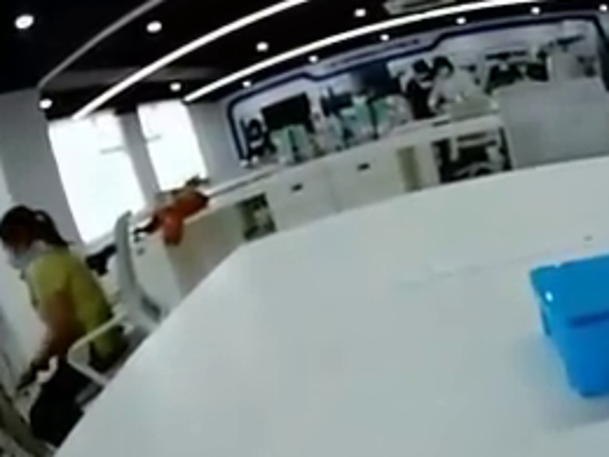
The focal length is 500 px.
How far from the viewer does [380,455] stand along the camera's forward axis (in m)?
0.295

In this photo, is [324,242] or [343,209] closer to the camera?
[324,242]

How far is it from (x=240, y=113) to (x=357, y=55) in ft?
5.173

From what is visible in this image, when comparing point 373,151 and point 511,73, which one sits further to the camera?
point 511,73

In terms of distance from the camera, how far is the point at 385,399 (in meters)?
0.356

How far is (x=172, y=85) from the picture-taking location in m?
6.432

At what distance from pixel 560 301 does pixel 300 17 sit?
5.879 meters

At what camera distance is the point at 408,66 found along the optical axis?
545.5 centimetres

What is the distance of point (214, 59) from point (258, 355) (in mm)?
6289

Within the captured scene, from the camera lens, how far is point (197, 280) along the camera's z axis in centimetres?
326.8

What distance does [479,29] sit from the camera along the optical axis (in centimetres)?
528.4

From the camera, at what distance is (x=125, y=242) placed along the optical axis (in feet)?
6.467

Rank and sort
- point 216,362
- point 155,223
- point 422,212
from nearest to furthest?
point 216,362 < point 422,212 < point 155,223

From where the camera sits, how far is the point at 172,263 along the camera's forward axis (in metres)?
3.114

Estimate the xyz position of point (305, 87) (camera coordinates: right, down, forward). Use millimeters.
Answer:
(-93, -1713, 5924)

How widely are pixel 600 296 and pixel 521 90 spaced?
5.103 ft

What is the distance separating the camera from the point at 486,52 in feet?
16.991

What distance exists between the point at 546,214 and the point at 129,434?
0.629m

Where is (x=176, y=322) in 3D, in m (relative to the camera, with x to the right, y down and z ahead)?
(-0.223, 0.142, 0.824)

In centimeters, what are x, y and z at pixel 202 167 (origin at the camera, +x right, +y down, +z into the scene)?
(-140.1, -87.0, 661.0)

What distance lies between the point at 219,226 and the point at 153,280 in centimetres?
60.3

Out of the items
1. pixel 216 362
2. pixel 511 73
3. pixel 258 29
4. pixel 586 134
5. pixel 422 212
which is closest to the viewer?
pixel 216 362

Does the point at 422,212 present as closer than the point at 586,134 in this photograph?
Yes
